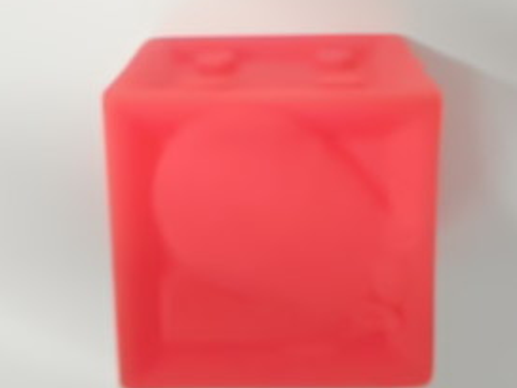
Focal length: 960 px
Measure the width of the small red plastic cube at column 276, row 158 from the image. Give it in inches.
It's about 2.1 inches across.
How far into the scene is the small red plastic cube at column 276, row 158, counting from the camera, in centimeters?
Roughly 15.4 centimeters from the viewpoint.
